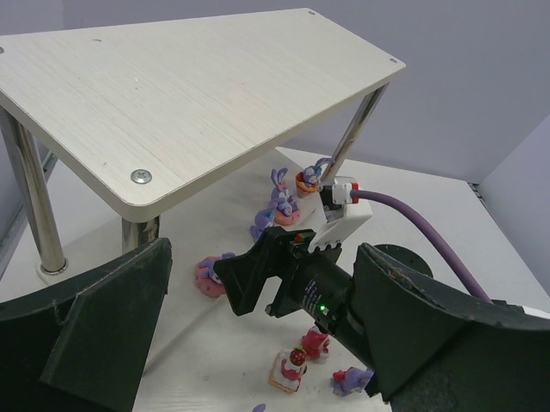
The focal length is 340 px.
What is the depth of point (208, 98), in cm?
28.1
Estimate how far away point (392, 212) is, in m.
0.84
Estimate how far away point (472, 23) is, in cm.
71.6
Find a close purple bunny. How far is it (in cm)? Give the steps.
Location: (289, 206)
Edges: (275, 169), (288, 216)
Span in pixels = sqrt((288 - 275)**2 + (216 - 169)**2) = 49 px
Real span ~ 8.3 cm
Depth = focal length * real span / span in pixels = 340 * 8.3 / 49 = 57.6 cm
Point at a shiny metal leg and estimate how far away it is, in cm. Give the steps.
Location: (136, 233)
Edges: (122, 236), (158, 234)
Span in pixels = sqrt((158 - 122)**2 + (236 - 234)**2) = 36 px
Real span ~ 2.4 cm
Depth = focal length * real span / span in pixels = 340 * 2.4 / 36 = 22.7 cm
